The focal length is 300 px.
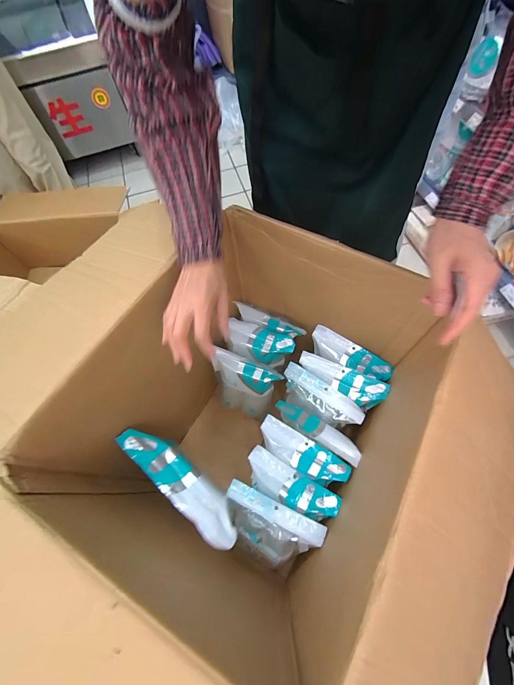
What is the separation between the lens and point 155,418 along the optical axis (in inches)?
25.72

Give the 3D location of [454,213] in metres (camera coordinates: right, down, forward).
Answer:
(0.221, -0.144, 0.330)

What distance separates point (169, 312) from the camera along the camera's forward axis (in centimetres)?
44.2

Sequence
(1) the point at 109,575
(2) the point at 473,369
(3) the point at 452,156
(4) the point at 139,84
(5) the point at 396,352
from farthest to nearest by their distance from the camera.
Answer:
(3) the point at 452,156 → (5) the point at 396,352 → (2) the point at 473,369 → (4) the point at 139,84 → (1) the point at 109,575

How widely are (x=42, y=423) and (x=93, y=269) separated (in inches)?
12.14

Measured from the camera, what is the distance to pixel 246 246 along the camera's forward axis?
0.59 m

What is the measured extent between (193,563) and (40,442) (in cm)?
34.9

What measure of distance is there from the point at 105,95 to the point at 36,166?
1.534 ft

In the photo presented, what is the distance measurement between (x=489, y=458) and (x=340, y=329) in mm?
357

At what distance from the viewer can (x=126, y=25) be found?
0.28 metres

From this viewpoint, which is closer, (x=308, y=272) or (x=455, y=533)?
(x=455, y=533)

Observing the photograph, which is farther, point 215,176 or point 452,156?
point 452,156

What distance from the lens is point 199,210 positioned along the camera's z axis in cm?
40.9

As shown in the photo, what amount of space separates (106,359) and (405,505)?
43.6 centimetres

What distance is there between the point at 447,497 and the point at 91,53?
262.4 centimetres

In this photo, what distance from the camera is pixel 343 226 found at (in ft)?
1.98

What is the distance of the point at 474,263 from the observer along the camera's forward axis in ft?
1.05

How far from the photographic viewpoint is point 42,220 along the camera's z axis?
149.8cm

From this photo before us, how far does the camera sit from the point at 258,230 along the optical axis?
0.54 meters

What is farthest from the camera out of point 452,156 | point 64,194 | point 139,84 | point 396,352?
point 64,194

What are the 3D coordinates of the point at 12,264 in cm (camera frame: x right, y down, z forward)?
(-112.6, -36.0, 136.0)

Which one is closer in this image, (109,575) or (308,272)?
(109,575)

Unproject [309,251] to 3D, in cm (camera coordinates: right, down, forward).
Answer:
(9.4, -16.2, 52.6)
